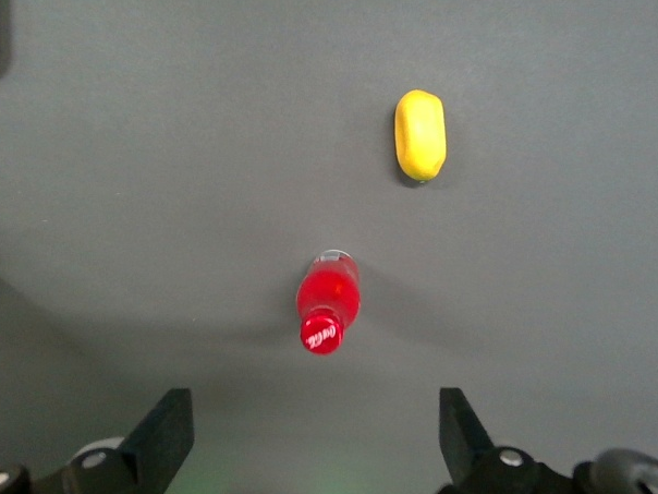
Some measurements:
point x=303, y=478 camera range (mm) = 488
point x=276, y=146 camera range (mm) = 432
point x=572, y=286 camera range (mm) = 444
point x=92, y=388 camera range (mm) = 479
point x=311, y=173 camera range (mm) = 435
